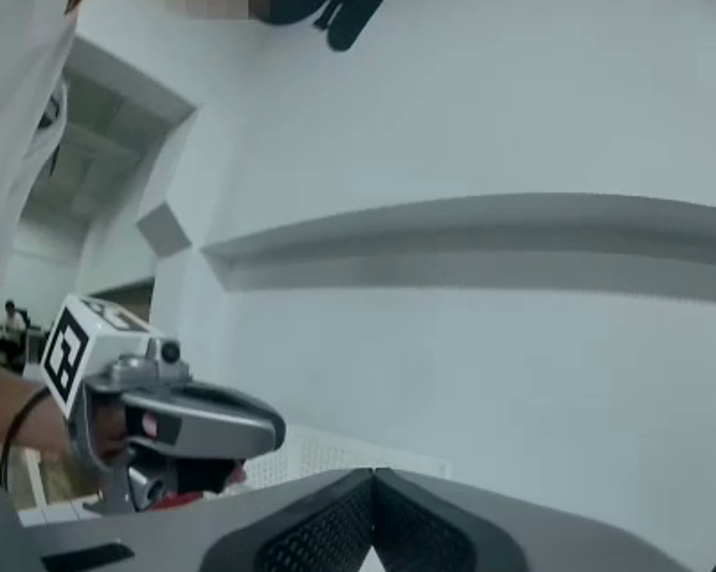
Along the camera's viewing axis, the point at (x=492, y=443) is 52 cm out.
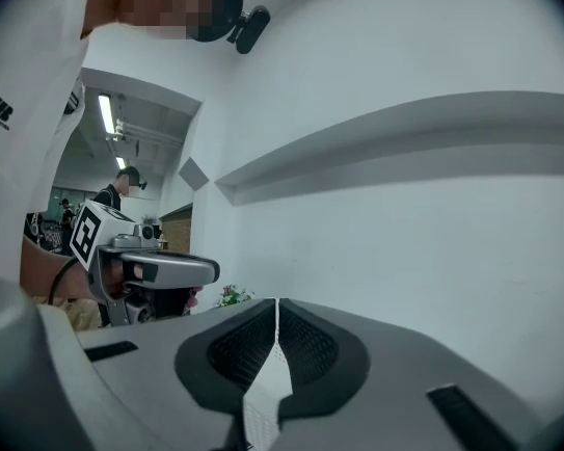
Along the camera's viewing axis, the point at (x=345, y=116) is 39 cm out.
